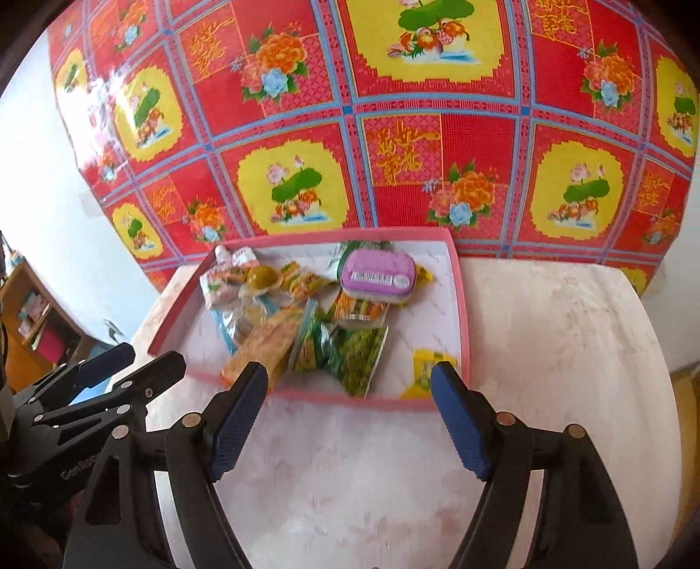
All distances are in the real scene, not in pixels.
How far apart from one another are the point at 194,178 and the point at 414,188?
239 mm

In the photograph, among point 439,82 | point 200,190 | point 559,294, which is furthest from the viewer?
point 200,190

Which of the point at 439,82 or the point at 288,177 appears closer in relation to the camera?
the point at 439,82

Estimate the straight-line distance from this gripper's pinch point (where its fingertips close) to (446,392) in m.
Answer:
0.051

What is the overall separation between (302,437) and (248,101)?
27.9 centimetres

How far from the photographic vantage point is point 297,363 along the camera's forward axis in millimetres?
188

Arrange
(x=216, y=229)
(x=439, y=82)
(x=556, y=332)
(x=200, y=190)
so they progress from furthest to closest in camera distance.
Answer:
1. (x=216, y=229)
2. (x=200, y=190)
3. (x=556, y=332)
4. (x=439, y=82)

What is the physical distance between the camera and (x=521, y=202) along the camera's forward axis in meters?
0.210

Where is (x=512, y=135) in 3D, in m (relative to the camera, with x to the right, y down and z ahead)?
(0.135, -0.132, 0.166)

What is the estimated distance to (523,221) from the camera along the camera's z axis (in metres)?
0.223

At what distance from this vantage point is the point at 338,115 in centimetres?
18.9

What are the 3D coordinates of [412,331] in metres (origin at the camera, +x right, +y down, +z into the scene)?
(0.050, 0.031, 0.212)

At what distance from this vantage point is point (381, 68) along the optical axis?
152 millimetres

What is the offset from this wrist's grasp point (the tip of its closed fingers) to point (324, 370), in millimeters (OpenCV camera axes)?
(-21, 23, 71)

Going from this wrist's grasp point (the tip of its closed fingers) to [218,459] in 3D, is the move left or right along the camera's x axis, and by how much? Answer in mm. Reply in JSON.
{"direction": "left", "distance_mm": 38}

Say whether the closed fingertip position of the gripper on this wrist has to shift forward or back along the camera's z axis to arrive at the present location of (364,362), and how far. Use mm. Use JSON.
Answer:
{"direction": "forward", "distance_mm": 54}

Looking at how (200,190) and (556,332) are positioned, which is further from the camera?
(200,190)

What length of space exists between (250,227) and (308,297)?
0.117 meters

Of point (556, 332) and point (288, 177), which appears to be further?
point (288, 177)

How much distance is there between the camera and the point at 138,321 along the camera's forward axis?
60.3 cm

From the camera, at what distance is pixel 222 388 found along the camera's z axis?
0.206 metres

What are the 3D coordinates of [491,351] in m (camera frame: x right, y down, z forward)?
(0.110, 0.046, 0.187)

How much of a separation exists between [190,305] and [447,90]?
33.0 centimetres

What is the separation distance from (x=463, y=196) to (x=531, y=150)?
0.082 m

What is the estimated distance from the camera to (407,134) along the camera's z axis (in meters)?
0.192

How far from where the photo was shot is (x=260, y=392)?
100 millimetres

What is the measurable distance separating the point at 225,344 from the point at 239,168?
6.97 inches
